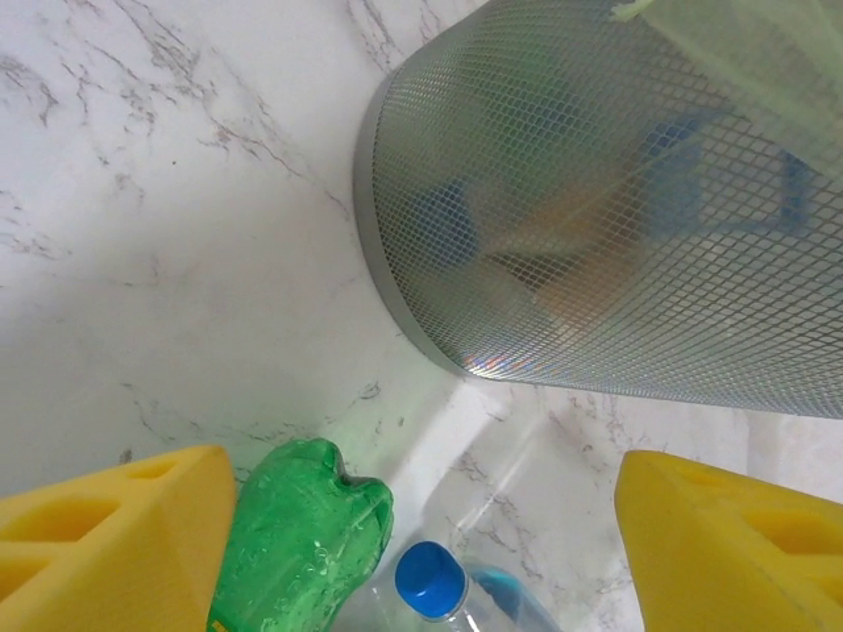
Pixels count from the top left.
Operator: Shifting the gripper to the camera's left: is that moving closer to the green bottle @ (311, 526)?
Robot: Yes.
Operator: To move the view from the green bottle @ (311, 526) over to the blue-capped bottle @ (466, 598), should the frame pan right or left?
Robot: Right.
